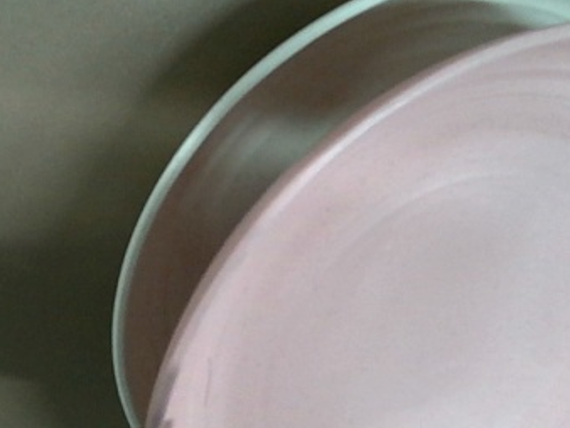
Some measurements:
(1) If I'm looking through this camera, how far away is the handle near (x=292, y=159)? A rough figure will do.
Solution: I can't see the handle here.
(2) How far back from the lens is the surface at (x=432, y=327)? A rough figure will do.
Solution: ~197 mm
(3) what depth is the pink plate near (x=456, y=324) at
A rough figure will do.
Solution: ~199 mm
